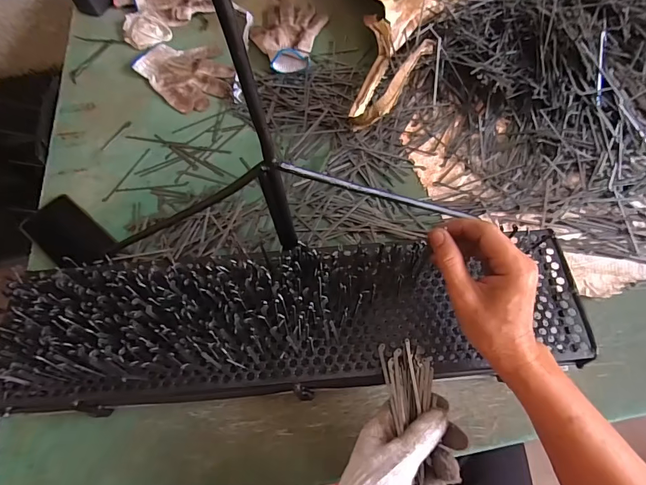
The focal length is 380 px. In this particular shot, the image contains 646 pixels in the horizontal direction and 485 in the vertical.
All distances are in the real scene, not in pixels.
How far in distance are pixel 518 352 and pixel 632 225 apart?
1.194 feet

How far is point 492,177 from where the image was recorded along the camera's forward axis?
0.559 m

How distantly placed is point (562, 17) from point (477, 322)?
568 mm

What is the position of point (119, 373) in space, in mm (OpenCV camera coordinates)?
(-195, 126, 377)

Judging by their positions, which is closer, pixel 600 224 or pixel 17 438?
pixel 17 438

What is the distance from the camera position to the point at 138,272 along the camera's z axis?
1.283 ft

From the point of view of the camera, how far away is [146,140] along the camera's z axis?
0.643m

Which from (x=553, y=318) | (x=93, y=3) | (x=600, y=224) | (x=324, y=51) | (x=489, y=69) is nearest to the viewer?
(x=553, y=318)

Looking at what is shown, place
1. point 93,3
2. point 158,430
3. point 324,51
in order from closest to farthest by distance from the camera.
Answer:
point 158,430, point 324,51, point 93,3

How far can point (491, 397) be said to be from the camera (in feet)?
1.390

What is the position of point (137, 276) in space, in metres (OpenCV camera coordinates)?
(-0.183, 0.034, 0.388)

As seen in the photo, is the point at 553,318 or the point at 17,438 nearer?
the point at 553,318

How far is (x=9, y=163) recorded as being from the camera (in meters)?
1.198

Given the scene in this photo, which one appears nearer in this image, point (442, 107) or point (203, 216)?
point (203, 216)

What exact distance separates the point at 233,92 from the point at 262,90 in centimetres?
5.0

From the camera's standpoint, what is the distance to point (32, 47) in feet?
3.424

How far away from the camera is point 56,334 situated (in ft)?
1.215

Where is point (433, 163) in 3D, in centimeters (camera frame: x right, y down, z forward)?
(17.0, -12.1, 58.3)

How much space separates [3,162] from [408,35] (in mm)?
1216

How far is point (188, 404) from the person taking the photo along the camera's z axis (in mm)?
447

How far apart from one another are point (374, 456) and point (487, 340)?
132mm

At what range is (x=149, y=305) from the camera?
1.232 feet

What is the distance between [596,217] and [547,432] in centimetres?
36.0
